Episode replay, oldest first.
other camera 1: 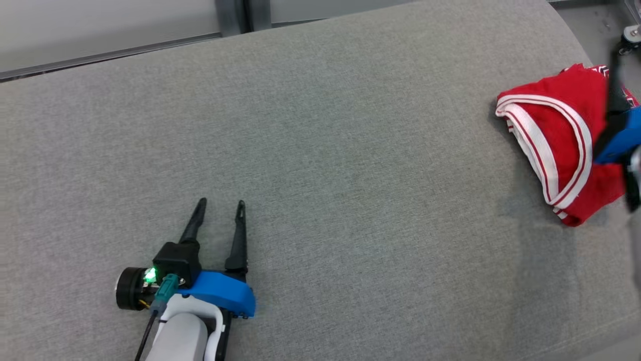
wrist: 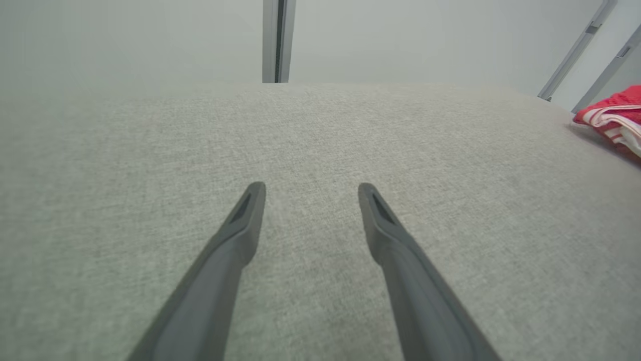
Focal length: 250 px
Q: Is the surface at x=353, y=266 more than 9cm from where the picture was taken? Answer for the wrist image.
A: Yes
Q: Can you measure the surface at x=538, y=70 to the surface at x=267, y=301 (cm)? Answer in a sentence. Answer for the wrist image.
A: The straight-line distance between the surface at x=538, y=70 and the surface at x=267, y=301 is 121.8cm.
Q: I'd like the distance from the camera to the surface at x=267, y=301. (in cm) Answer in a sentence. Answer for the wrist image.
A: From the lens, the surface at x=267, y=301 is about 9.4cm away.
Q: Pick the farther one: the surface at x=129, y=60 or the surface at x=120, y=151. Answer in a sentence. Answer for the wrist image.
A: Between the surface at x=129, y=60 and the surface at x=120, y=151, the one lying at greater depth is the surface at x=129, y=60.
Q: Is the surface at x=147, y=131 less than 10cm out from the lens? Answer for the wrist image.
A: No
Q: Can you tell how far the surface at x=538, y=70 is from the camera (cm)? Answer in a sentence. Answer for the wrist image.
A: The surface at x=538, y=70 lies at roughly 88.5cm from the camera.
